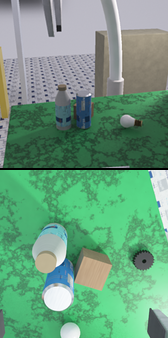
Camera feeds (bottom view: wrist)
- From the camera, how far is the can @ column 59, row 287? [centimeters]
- 35.0 centimeters
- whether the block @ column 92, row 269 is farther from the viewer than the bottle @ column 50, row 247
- yes
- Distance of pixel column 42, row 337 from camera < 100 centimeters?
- yes
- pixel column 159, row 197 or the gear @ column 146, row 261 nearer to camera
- the gear @ column 146, row 261
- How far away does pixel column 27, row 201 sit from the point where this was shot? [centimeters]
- 43.3 centimeters
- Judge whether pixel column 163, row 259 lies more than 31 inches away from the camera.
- no
